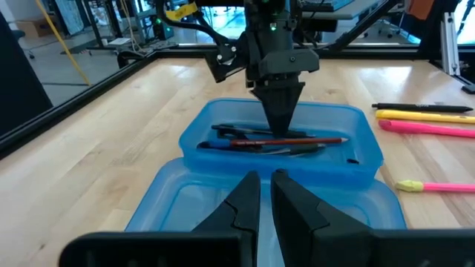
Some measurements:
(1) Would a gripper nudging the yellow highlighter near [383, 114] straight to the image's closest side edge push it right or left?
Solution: right
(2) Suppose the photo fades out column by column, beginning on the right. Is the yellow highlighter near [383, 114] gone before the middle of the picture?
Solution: yes
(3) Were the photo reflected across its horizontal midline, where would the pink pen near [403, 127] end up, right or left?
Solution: right
